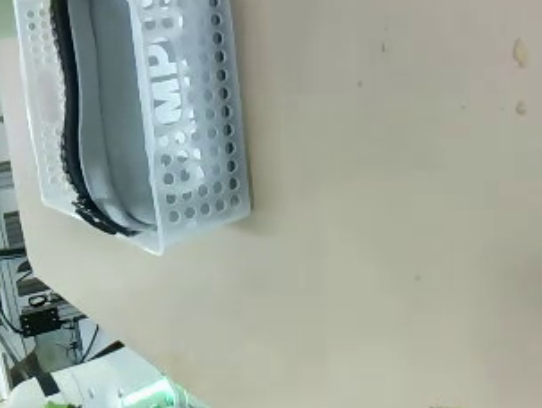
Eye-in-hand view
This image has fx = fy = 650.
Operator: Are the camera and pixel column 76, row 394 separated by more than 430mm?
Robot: yes
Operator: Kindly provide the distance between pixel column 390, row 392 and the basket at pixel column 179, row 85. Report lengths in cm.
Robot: I'd say 22.4cm.
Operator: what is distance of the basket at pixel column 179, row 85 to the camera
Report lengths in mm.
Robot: 398mm.
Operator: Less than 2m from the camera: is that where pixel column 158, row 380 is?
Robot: yes
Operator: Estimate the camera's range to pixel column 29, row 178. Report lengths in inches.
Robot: The depth is 37.8in.
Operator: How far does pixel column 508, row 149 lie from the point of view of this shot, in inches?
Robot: 10.3in.
